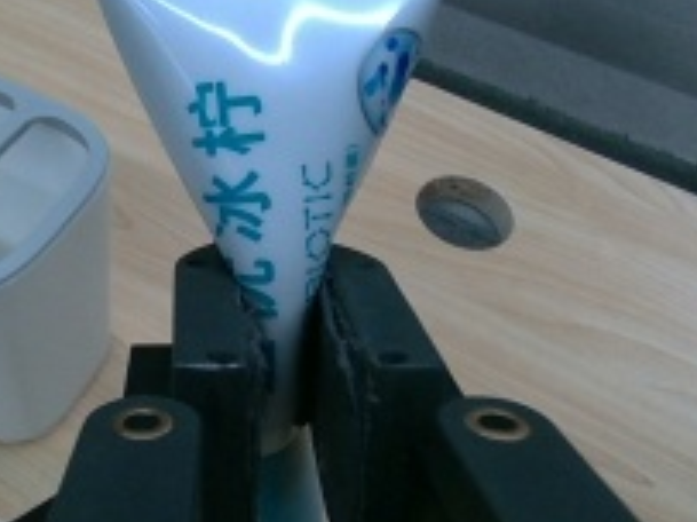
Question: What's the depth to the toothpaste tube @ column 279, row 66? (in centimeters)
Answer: 8.0

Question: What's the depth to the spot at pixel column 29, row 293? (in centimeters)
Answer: 20.3

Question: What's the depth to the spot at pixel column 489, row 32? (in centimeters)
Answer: 160.5

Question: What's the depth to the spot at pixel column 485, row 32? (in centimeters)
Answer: 160.4

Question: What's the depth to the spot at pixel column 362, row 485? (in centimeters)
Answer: 7.9

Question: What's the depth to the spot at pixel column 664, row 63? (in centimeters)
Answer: 164.7

